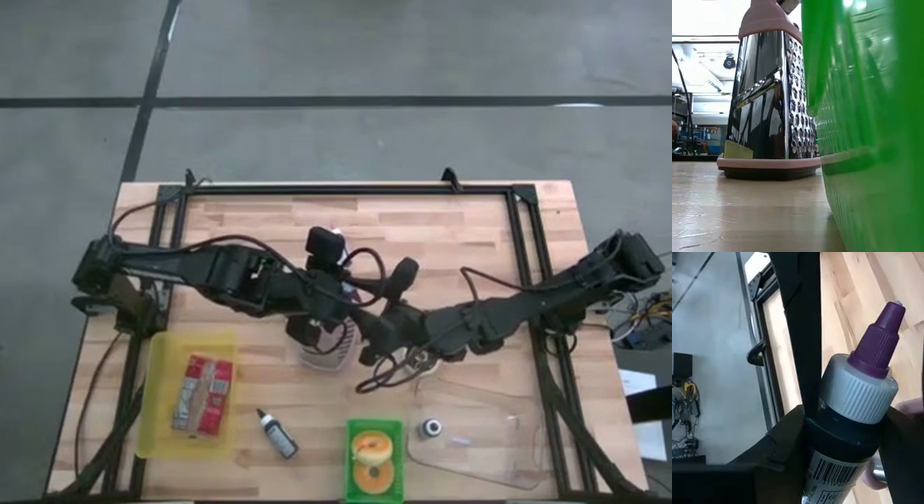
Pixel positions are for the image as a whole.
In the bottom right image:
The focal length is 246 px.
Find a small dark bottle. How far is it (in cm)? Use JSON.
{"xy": [838, 451], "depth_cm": 8.0}
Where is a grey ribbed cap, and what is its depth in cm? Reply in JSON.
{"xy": [861, 386], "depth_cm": 7.7}
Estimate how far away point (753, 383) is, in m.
2.16
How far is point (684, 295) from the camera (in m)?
3.47
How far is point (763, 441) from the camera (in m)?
0.07
